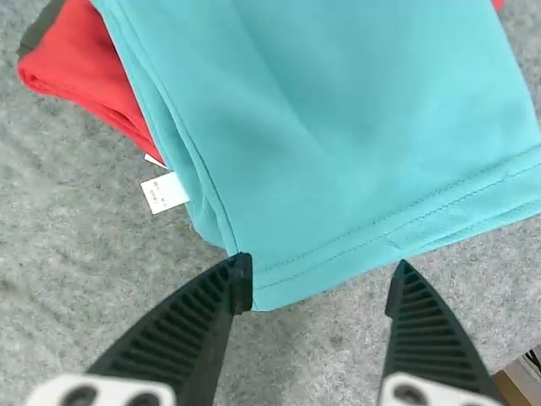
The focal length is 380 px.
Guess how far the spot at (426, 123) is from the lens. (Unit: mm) 160 mm
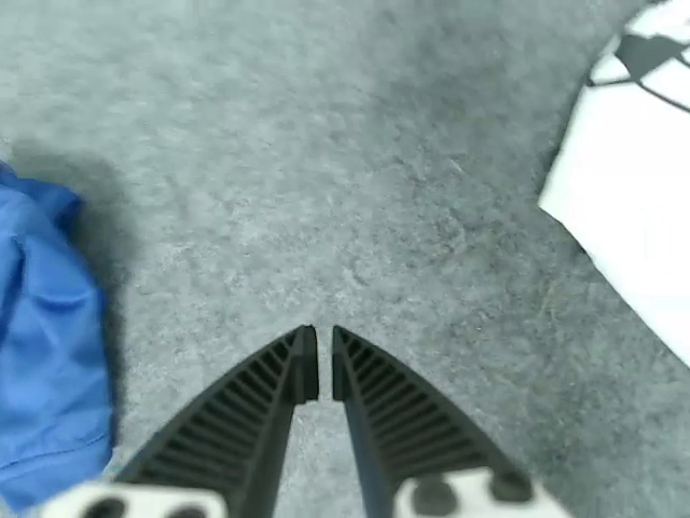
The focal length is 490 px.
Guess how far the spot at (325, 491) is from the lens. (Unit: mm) 277 mm
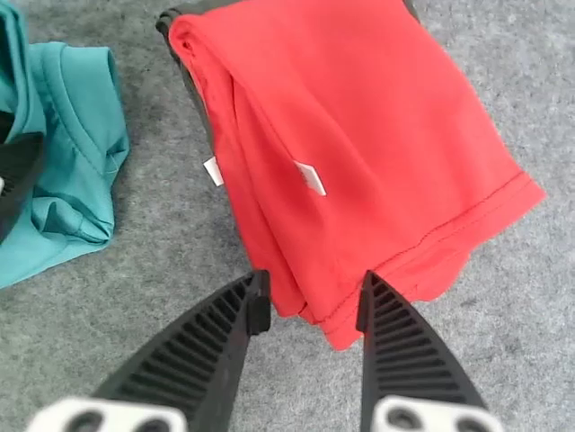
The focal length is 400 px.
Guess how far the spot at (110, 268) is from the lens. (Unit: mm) 216 mm
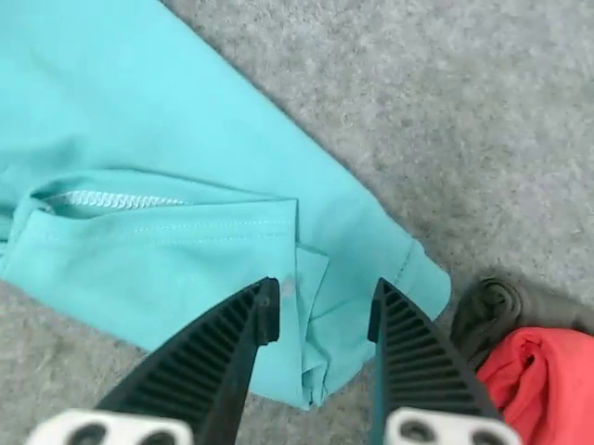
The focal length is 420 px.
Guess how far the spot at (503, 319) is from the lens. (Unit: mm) 207 mm
